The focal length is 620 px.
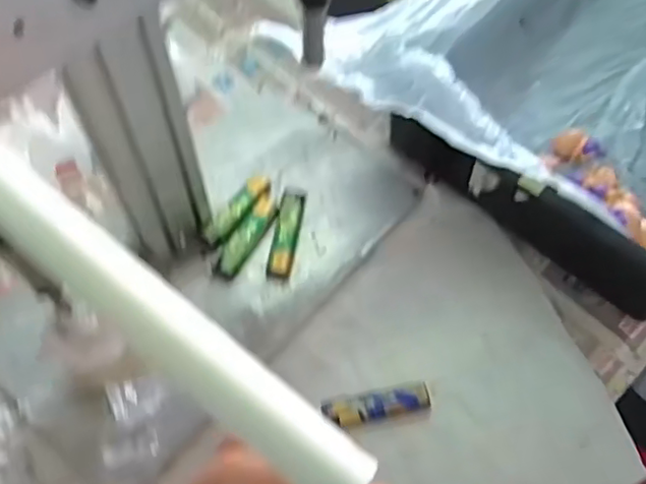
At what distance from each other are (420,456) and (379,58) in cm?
29.8

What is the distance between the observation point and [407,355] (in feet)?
1.596

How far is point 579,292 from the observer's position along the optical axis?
51.3 cm

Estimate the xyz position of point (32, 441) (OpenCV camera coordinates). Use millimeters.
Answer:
(-212, 145, 454)

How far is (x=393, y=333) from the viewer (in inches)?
19.60

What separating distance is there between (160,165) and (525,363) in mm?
313

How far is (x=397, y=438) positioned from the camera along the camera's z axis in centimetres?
45.4

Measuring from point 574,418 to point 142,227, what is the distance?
0.348m

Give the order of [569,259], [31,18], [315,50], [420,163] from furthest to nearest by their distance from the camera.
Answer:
[420,163]
[569,259]
[315,50]
[31,18]

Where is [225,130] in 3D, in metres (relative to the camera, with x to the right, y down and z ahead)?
(-0.092, -0.105, 0.590)

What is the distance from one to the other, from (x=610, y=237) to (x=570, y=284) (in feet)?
0.256

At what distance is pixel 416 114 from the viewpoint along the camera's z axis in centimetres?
44.4

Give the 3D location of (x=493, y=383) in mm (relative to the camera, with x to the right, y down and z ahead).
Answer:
(131, 108, 476)

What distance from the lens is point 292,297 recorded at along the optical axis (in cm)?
50.8

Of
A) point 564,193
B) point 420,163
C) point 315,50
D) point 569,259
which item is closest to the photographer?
point 315,50

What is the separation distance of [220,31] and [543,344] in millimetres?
452

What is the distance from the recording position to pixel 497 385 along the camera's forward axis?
0.476 metres

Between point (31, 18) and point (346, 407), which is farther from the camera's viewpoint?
point (346, 407)

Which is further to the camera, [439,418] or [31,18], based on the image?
[439,418]

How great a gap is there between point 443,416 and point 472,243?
15.2cm

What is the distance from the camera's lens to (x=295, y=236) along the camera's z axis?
0.521m

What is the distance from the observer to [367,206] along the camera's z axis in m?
0.546
